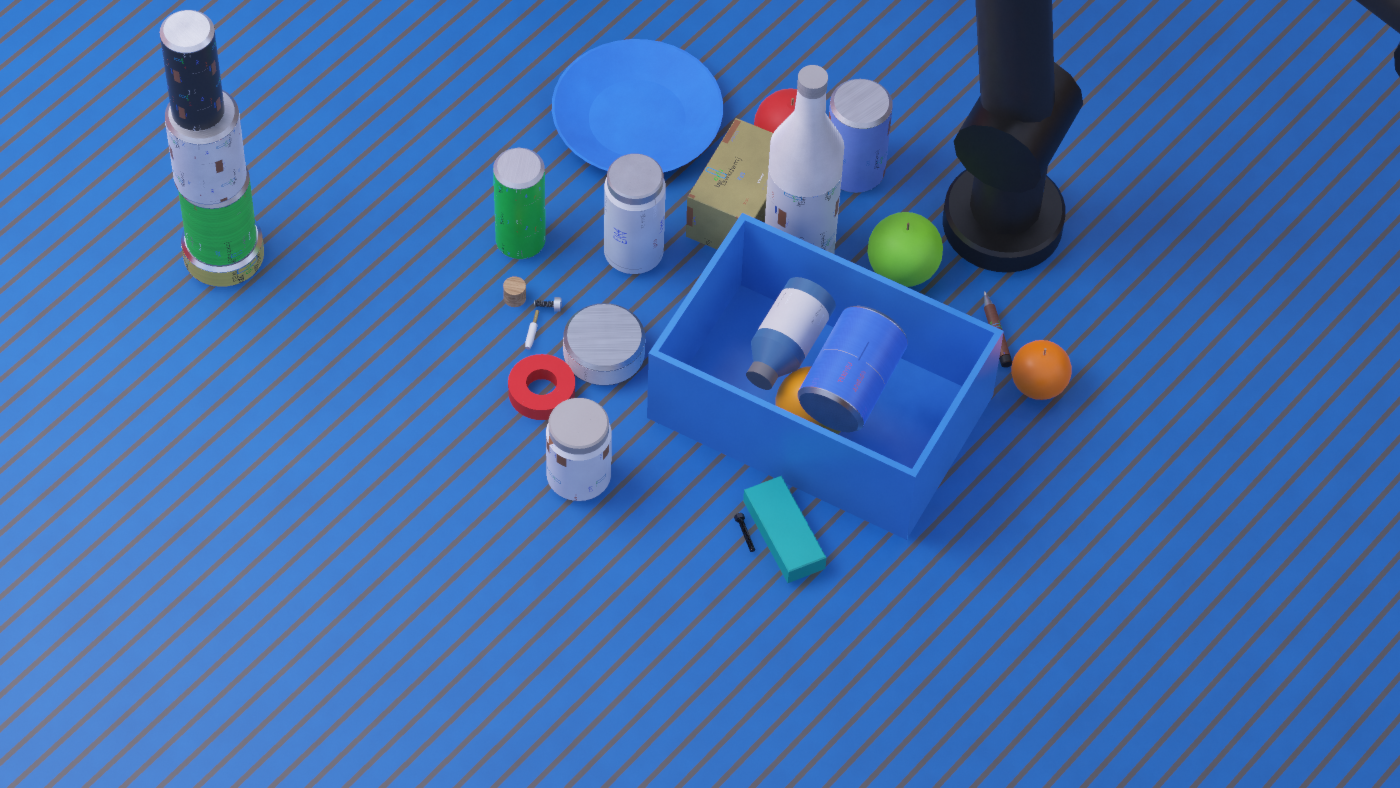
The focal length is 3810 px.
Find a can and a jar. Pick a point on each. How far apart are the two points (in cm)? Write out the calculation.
Can: pixel (192, 70), depth ≈ 371.7 cm
Jar: pixel (634, 214), depth ≈ 393.6 cm
Difference in the image plane ≈ 44.6 cm
Depth difference = 393.6 − 371.7 = 21.9 cm
Straight-line distance = √(difference in the image plane² + depth difference²) = √(44.6² + 21.9²) = 49.7 cm
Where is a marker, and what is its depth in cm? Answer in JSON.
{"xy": [997, 324], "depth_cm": 399.5}
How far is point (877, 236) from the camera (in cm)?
399.4
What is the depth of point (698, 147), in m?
4.10
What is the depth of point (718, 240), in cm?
403.8
